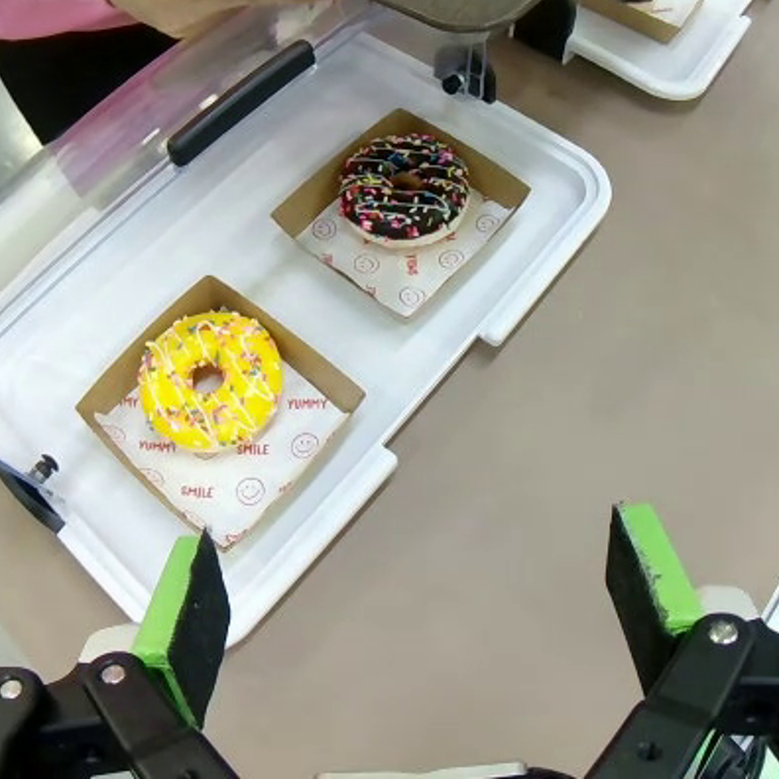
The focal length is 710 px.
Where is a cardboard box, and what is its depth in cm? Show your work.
Pixel: (402, 278)
Endpoints: (337, 270), (464, 143)
Size in pixels = √((464 − 337)² + (270 − 143)²) = 180 px
Physical size ≈ 13.7 cm
Depth = focal length × physical size ÷ size in pixels = 710 × 13.7 ÷ 180 = 54.0 cm
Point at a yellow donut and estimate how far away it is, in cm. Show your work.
Pixel: (227, 345)
Endpoints: (139, 396), (280, 368)
Size in pixels = √((280 − 139)² + (396 − 368)²) = 144 px
Physical size ≈ 9.3 cm
Depth = focal length × physical size ÷ size in pixels = 710 × 9.3 ÷ 144 = 45.9 cm
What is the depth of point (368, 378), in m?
0.467
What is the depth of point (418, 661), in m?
0.388
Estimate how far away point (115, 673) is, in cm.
9.0
